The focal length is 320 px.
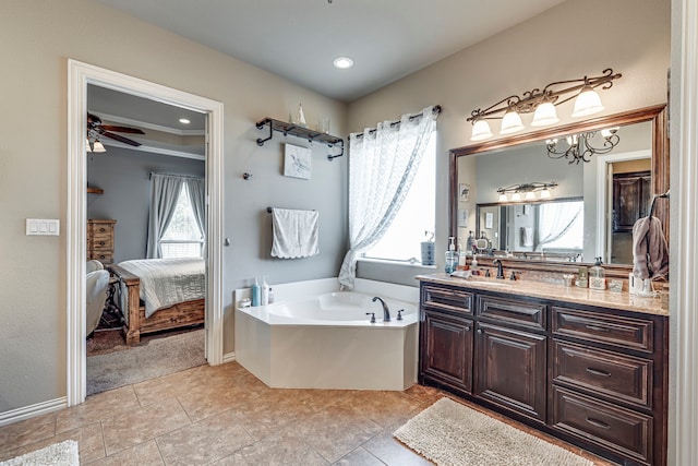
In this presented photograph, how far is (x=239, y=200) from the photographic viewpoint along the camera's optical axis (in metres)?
2.96

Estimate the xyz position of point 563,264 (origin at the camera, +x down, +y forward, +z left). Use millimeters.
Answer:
(222, 2217, -1504)

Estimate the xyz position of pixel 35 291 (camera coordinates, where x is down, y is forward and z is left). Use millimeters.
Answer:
(378, 2029, 2014)

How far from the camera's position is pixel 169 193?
600cm

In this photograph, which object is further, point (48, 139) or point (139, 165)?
point (139, 165)

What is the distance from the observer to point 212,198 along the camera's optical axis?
110 inches

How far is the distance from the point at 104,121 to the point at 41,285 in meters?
3.30

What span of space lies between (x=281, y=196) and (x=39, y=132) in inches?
71.6

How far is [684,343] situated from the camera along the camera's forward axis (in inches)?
26.7

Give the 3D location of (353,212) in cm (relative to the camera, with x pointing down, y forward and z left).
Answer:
(-24, 372, -6)

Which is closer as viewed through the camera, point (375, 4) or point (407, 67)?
point (375, 4)

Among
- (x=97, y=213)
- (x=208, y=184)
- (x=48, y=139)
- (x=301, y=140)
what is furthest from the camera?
(x=97, y=213)

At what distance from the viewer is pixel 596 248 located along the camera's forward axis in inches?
82.6

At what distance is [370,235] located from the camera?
347cm

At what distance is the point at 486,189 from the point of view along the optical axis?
265cm

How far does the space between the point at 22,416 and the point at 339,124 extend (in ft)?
11.9

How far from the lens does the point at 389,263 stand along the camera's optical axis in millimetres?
3389

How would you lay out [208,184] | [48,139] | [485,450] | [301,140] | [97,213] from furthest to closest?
[97,213]
[301,140]
[208,184]
[48,139]
[485,450]

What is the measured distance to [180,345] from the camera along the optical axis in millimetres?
3287

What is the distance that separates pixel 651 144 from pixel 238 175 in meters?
3.03

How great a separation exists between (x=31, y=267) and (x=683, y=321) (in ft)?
10.0

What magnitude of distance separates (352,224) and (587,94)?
239cm

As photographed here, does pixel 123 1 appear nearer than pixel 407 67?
Yes
